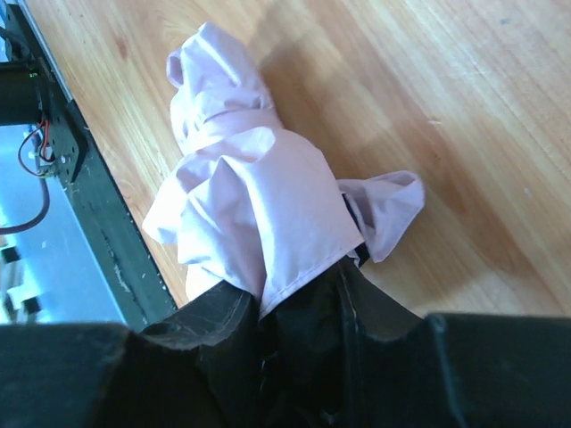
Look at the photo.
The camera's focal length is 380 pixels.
<question>which one closer to camera, the spot at pixel [385, 22] or the spot at pixel [59, 208]? Format: JSON</question>
<answer>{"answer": "spot at pixel [385, 22]"}</answer>
<question>300 mm — is the spot at pixel [484, 127] closer than that to the camera? Format: JSON</question>
<answer>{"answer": true}</answer>
<question>Give the 3D distance separating the spot at pixel [515, 198] and the spot at pixel [190, 135]. In millimeters, please. Format: JSON</question>
<answer>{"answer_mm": 128}</answer>
<question>Does the spot at pixel [515, 198] fall at a range of less than 80 mm from the camera? Format: JSON</question>
<answer>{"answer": false}</answer>
<question>If I'm looking through this camera, how far away is the spot at pixel [276, 175]? In millimeters, please. Format: JSON</question>
<answer>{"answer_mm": 114}</answer>
